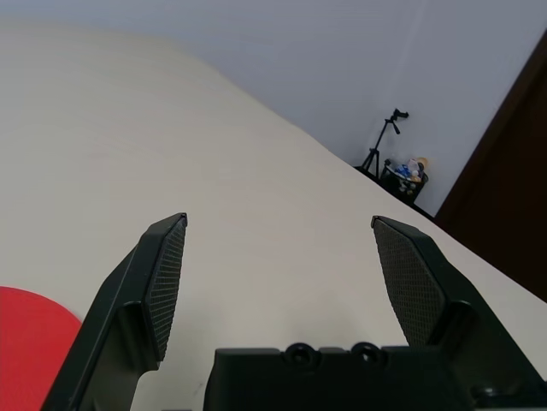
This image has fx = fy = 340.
**From this vantage point, how far off is the point at (x=74, y=398) in inches? Number only.**
2.4

